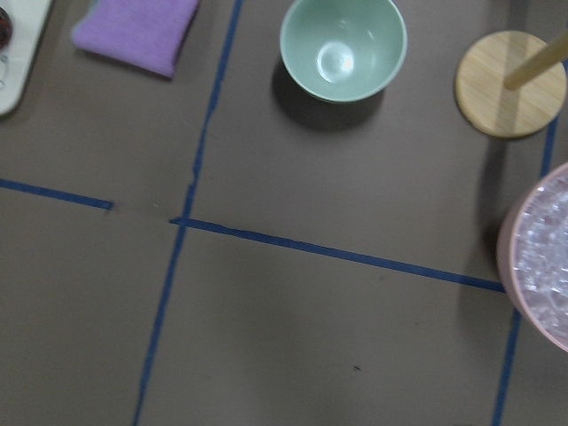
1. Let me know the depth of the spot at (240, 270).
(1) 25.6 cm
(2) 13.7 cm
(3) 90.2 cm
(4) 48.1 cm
(4)
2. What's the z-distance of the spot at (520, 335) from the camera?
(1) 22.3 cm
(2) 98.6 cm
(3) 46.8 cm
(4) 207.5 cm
(3)
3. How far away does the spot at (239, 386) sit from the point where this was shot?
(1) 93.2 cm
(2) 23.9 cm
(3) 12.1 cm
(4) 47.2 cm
(4)
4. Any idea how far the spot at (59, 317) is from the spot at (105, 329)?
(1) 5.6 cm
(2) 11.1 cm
(1)
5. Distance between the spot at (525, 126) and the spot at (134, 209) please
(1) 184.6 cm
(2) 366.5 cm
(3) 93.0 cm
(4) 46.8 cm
(4)
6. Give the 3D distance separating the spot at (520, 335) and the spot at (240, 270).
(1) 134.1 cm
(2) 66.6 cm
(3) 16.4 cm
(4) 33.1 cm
(4)
